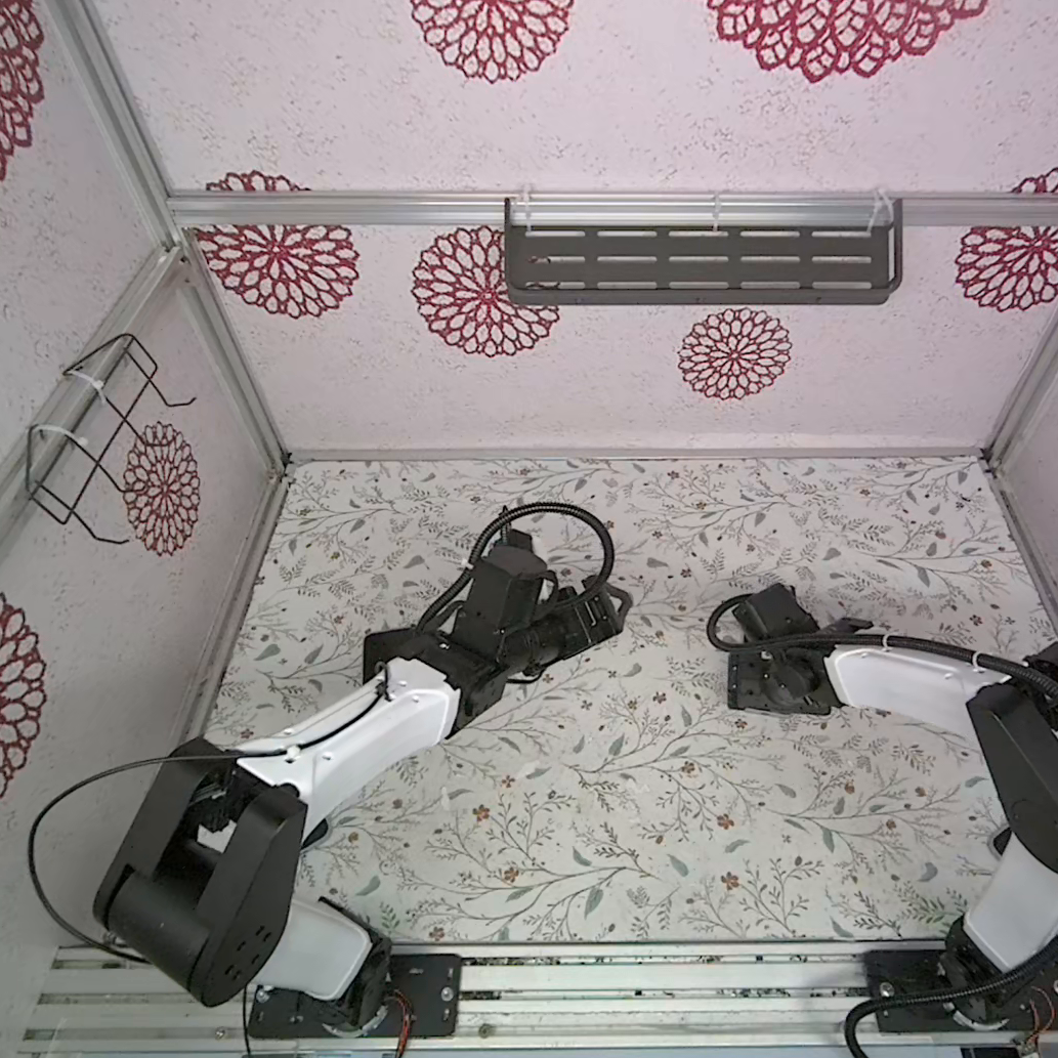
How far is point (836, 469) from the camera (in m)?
1.23
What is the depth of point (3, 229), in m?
0.70
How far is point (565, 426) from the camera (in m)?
1.25
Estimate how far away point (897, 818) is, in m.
0.87
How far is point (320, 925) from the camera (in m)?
0.57
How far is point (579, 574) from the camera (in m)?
1.09
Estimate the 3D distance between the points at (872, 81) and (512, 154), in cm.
41.4
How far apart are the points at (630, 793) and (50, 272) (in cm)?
82.9
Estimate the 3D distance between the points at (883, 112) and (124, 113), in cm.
84.8
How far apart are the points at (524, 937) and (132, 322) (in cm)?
80.1
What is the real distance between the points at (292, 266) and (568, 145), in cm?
40.4
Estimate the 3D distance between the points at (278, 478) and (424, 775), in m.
0.60
